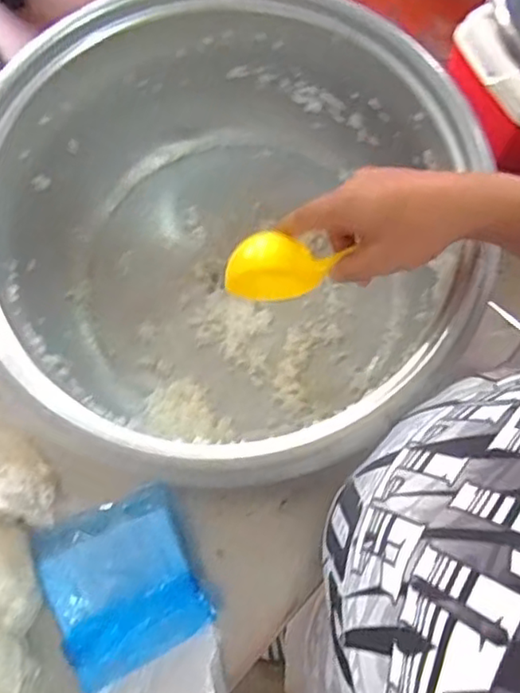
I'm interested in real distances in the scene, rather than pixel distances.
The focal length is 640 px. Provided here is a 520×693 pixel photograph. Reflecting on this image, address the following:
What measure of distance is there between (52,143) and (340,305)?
0.32 m

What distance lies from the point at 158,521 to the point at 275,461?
188 mm

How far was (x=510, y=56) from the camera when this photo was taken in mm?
1240

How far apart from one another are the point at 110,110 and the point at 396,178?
339mm

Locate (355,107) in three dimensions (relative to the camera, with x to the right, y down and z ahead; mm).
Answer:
(99, -244, 650)

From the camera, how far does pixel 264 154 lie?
0.72 metres

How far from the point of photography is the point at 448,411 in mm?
365

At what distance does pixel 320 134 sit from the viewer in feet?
2.26

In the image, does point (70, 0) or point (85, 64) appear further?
point (70, 0)

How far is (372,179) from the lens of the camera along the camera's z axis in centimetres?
45.8

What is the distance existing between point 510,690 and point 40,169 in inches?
22.97

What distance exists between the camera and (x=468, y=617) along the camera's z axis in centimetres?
21.9

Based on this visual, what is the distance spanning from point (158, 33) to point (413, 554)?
530 mm

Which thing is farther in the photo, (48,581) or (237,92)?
(237,92)

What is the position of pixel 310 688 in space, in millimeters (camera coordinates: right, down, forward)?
(48, 321, 589)

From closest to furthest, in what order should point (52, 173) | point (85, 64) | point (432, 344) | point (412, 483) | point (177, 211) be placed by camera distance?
point (412, 483) → point (432, 344) → point (85, 64) → point (52, 173) → point (177, 211)

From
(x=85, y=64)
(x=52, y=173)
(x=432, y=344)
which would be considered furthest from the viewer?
(x=52, y=173)

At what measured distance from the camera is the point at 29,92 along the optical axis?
0.55 metres

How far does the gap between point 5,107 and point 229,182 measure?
242mm

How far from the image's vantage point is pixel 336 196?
0.47 metres

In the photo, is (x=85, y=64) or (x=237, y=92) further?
(x=237, y=92)

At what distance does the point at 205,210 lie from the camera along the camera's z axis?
2.315ft

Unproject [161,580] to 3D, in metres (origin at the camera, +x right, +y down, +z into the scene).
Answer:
(-0.087, 0.209, 0.574)
